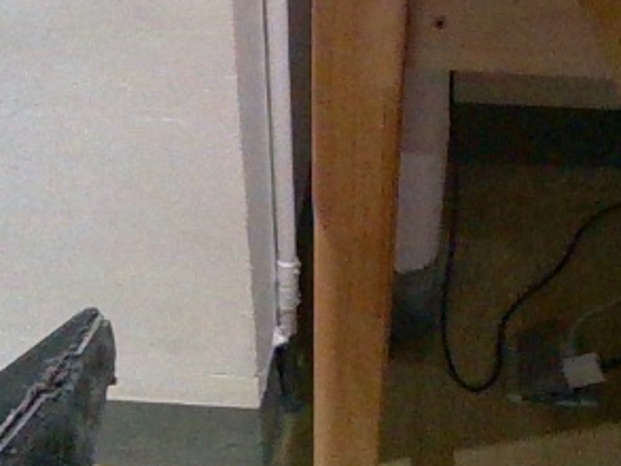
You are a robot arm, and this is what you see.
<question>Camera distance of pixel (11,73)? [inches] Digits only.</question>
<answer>28.1</answer>
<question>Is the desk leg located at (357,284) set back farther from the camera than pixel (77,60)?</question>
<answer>No.</answer>
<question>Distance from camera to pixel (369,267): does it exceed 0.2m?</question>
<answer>Yes.</answer>
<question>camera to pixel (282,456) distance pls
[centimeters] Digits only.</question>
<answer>99.2</answer>
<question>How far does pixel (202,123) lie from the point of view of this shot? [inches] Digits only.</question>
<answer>28.7</answer>
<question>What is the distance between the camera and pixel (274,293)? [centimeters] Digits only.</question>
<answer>91.2</answer>
